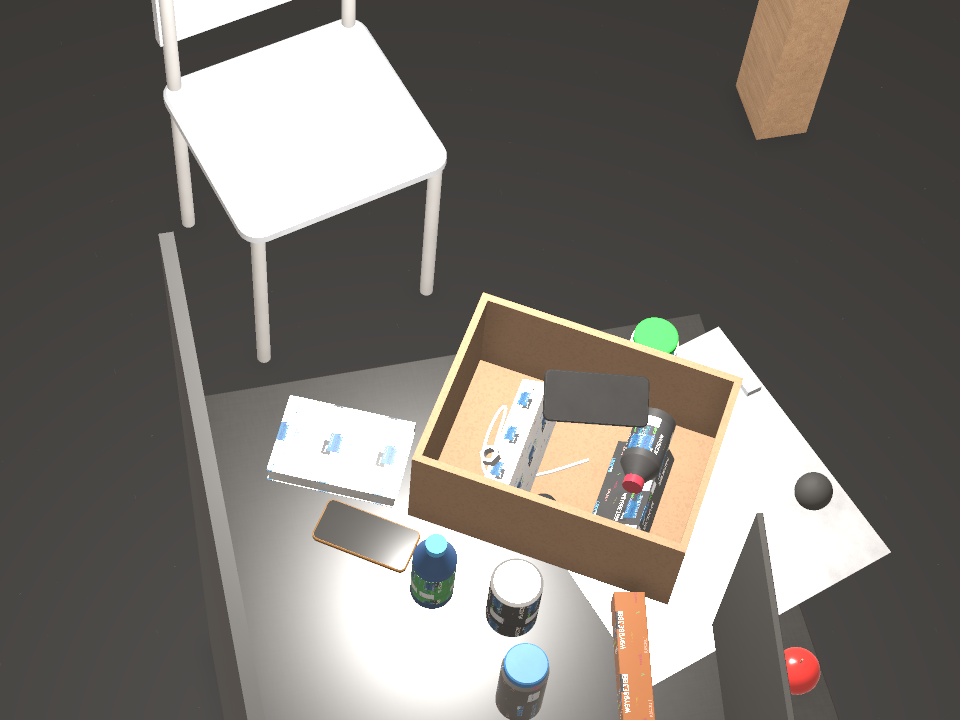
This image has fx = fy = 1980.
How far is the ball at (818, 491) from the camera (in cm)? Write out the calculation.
Physical span ≈ 5.5 cm
Edges: (794, 491), (832, 491)
Span in the image = 832 − 794 = 38 px
Distance = focal length × physical span ÷ span in the image = 1980 × 5.5 ÷ 38 = 286.6 cm
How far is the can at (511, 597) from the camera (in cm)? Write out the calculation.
Physical span ≈ 7.2 cm
Edges: (488, 593), (539, 602)
Span in the image = √((539 − 488)² + (602 − 593)²) = 52 px
Distance = focal length × physical span ÷ span in the image = 1980 × 7.2 ÷ 52 = 274.2 cm
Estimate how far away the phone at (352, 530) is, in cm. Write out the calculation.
Physical span ≈ 14.5 cm
Edges: (320, 518), (412, 553)
Span in the image = √((412 − 320)² + (553 − 518)²) = 98 px
Distance = focal length × physical span ÷ span in the image = 1980 × 14.5 ÷ 98 = 293.0 cm
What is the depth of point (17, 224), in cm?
424.7
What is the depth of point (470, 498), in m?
2.800
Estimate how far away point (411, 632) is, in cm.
281.3
